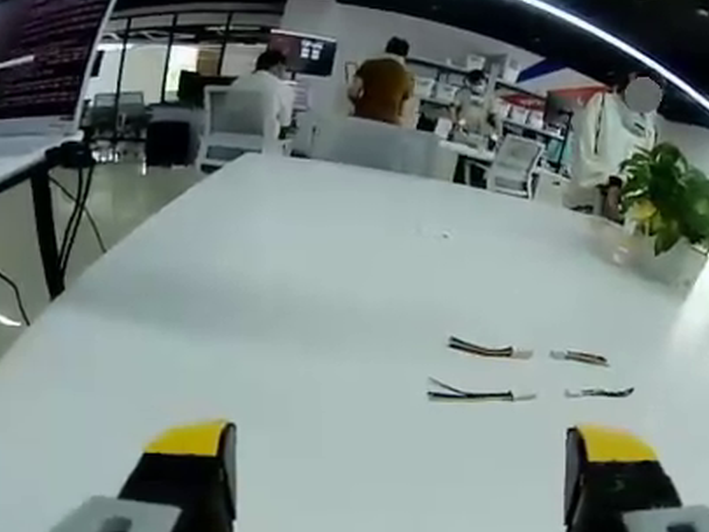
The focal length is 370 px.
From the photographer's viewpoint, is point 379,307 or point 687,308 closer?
point 379,307

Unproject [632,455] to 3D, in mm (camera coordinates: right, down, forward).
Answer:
(74, 54, 70)

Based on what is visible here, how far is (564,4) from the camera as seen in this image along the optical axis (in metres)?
2.906

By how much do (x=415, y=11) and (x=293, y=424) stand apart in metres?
6.005

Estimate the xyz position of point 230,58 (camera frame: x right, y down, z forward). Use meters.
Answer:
(-1.976, -3.068, 4.732)

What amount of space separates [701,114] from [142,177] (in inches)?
312.90

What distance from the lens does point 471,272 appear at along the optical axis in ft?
1.760

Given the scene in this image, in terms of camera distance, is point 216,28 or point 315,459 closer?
point 315,459

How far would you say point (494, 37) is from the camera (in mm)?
4796

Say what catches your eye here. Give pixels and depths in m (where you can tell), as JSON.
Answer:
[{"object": "bench", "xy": [289, 329], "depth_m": 0.342}, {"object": "longer dark cable", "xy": [477, 392]}, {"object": "shorter lead", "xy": [578, 357], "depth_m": 0.350}]

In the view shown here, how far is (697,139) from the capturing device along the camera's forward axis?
379.7 centimetres

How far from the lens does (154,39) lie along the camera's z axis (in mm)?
4148

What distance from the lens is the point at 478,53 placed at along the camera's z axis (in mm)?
4963

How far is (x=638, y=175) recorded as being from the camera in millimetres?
687

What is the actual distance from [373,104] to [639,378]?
2.496m

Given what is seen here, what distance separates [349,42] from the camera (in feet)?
16.078

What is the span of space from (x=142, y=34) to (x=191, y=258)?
5.836 metres

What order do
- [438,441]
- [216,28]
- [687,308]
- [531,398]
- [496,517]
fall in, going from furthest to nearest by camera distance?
[216,28]
[687,308]
[531,398]
[438,441]
[496,517]
